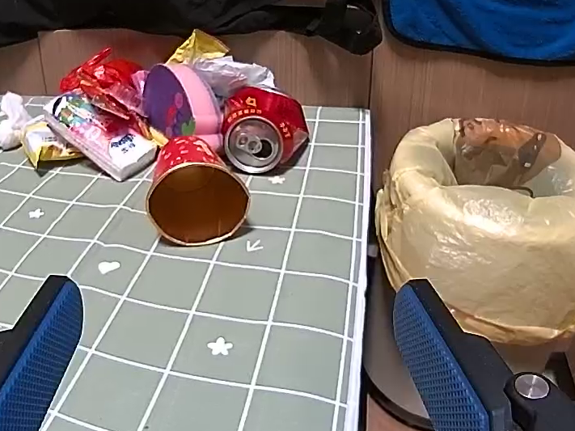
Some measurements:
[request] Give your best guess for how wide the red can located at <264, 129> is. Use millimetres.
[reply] 81 mm
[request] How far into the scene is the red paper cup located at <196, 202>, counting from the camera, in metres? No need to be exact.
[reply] 0.36 m
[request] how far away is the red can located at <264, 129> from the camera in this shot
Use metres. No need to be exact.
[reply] 0.44 m
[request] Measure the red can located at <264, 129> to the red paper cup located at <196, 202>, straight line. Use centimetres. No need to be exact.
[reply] 11 cm
